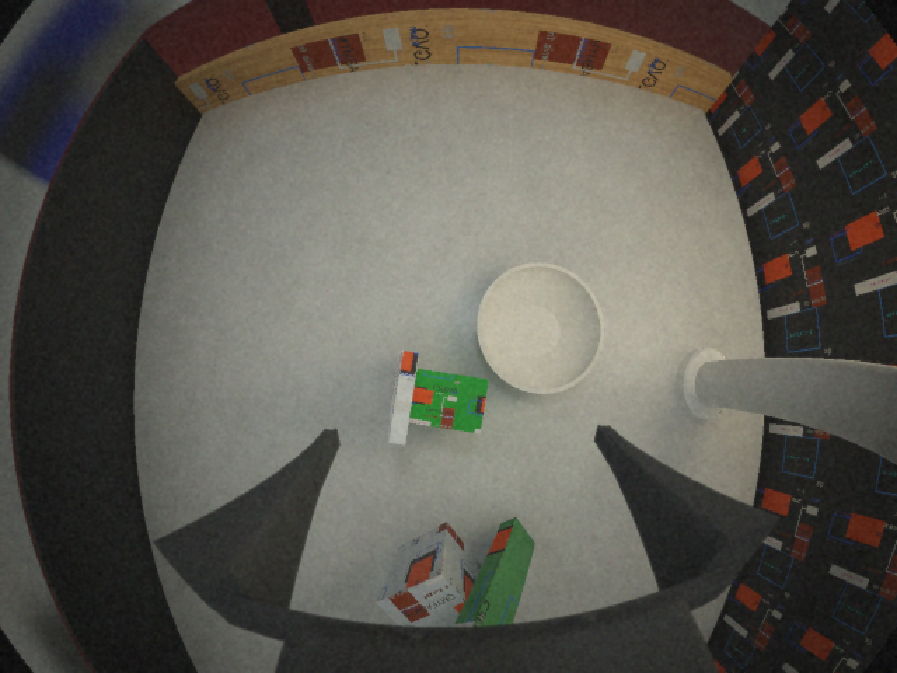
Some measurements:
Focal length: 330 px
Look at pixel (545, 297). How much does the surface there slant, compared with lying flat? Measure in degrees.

34

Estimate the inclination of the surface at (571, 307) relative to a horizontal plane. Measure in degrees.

38

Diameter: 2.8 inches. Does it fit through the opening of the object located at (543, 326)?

Yes.

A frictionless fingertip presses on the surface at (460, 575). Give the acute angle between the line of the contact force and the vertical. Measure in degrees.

90

